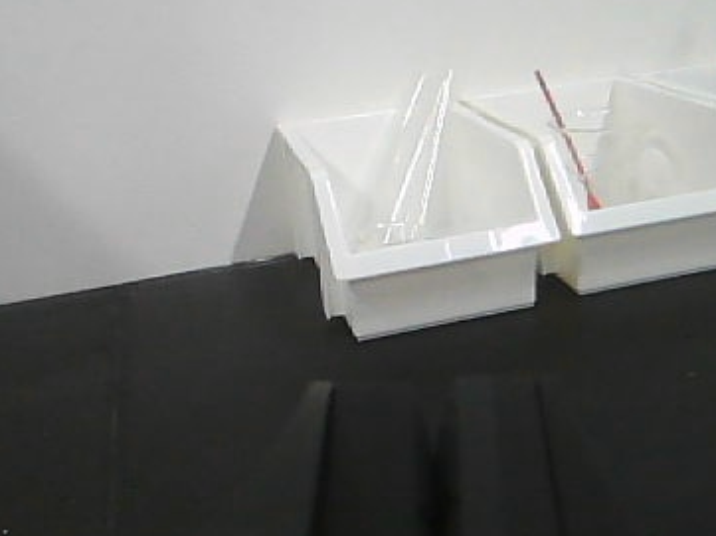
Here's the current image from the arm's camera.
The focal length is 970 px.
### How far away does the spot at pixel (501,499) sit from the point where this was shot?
9.2 cm.

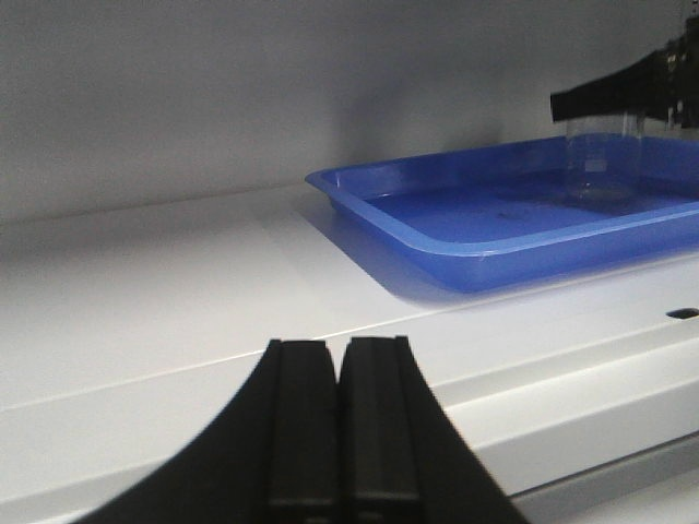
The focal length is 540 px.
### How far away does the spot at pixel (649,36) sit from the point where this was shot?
68.9 cm.

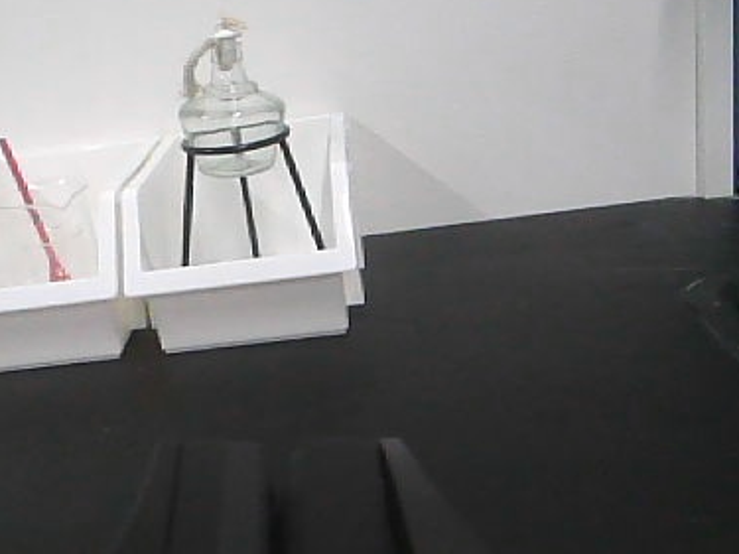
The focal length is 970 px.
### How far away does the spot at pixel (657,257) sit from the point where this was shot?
73.3 cm.

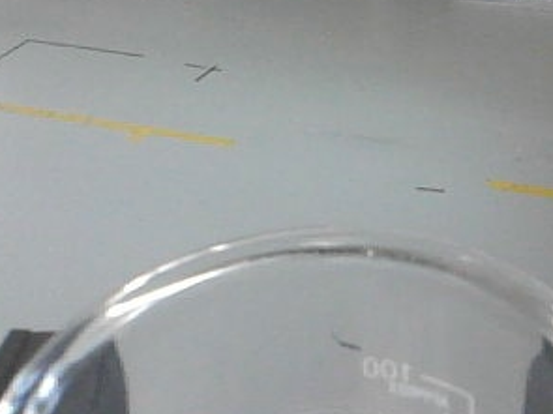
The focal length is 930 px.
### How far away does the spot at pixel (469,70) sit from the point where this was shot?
283.2 cm.

